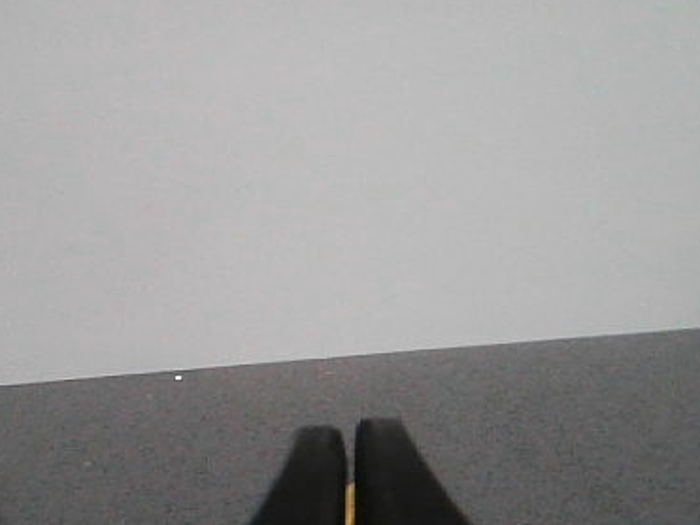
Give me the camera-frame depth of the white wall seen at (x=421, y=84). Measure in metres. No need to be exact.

0.66

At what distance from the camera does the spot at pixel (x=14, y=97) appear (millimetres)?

654

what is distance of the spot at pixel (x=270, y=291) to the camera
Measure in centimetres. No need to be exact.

69

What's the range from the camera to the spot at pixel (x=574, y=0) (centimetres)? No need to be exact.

65

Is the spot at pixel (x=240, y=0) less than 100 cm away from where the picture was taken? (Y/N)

Y.

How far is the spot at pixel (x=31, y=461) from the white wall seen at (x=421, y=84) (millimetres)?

359

